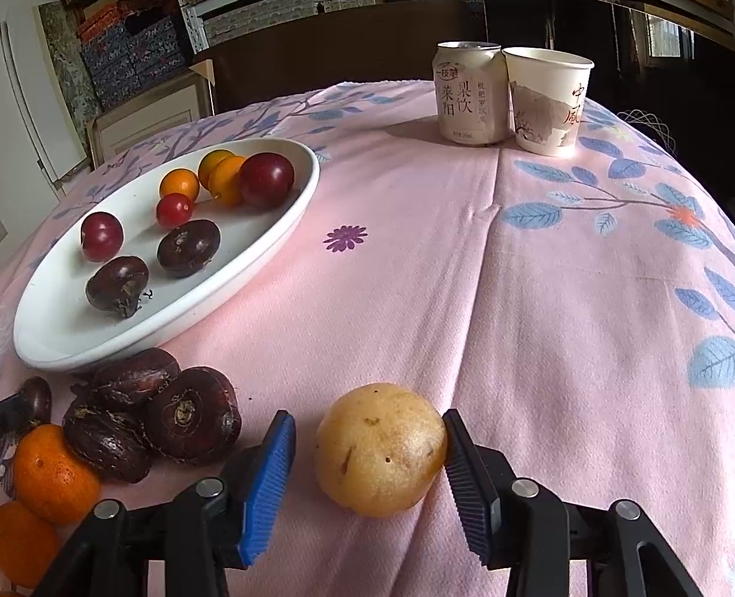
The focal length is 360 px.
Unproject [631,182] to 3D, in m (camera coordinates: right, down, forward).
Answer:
(0.188, -0.088, 0.201)

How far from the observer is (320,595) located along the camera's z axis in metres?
0.086

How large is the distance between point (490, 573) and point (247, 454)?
0.268ft

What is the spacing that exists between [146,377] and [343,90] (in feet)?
1.564

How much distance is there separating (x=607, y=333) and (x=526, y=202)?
10.7 centimetres

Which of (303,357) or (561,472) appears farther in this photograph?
(303,357)

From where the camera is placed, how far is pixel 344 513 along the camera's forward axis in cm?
10.6

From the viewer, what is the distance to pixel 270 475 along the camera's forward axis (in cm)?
8.4

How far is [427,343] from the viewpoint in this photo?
150 mm

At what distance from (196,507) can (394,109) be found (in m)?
0.414

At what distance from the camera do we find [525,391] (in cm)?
12.5

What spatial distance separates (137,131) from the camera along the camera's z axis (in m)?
1.056

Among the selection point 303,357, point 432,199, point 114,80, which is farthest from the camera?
point 114,80

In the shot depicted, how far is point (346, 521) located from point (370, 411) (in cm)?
4.1

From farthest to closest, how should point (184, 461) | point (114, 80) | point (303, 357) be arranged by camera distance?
point (114, 80) → point (303, 357) → point (184, 461)

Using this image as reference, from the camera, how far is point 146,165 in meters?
0.426

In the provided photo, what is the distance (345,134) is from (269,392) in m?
0.280

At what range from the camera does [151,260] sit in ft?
0.754

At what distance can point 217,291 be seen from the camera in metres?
0.152

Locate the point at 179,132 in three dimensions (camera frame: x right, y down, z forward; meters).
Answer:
(-0.309, -0.282, 0.500)

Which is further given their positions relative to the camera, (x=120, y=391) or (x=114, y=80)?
(x=114, y=80)

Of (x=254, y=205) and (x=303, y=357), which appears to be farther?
(x=254, y=205)

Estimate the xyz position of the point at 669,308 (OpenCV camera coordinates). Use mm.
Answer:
(143, 1, 128)
